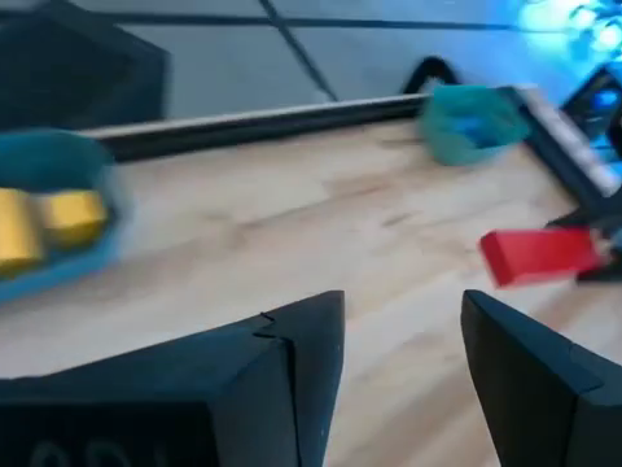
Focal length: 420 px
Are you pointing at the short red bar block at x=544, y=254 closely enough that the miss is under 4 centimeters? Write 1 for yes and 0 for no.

0

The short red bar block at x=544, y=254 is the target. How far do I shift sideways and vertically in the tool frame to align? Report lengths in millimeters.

90 millimeters to the right / 34 millimeters down.

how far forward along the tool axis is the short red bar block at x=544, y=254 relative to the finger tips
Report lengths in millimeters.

Approx. 121 millimeters.

